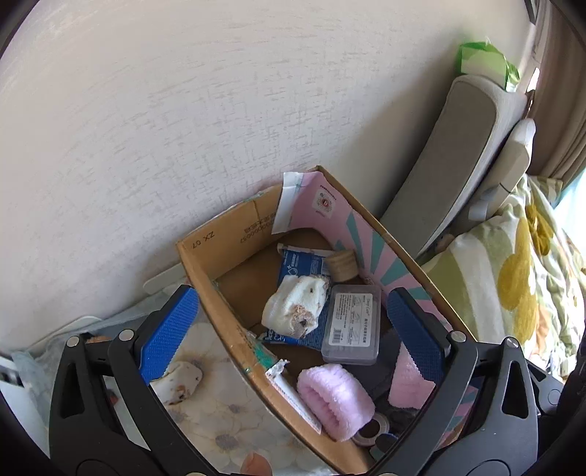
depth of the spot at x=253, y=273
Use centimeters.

Its depth is about 25.8 cm.

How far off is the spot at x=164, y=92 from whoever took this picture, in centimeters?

Maybe 11.0 cm.

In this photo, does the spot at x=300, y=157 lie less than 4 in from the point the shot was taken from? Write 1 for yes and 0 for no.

0

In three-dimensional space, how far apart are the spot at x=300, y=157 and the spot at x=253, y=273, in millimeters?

141 mm

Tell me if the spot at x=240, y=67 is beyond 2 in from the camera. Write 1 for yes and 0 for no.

1

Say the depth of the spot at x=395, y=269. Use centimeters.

Estimated at 20.8 cm.

